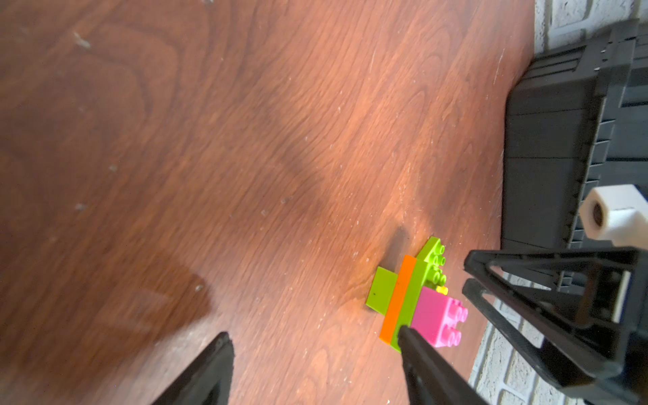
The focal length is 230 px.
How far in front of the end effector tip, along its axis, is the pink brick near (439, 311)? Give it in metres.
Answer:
0.044 metres
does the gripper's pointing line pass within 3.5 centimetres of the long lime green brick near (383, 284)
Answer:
No
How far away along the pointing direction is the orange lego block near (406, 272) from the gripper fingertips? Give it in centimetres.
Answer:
7.2 centimetres
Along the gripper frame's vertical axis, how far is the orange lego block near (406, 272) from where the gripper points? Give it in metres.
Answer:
Down 0.031 metres
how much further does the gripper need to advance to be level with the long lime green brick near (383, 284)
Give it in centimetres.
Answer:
7.5 centimetres
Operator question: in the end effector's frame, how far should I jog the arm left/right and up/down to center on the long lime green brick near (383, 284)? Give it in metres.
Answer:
Right 0.052 metres, down 0.045 metres
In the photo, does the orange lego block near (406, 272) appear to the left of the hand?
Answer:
No
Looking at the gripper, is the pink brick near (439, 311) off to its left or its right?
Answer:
Right
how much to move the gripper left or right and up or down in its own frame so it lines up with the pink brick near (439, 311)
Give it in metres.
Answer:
Right 0.081 metres, down 0.038 metres
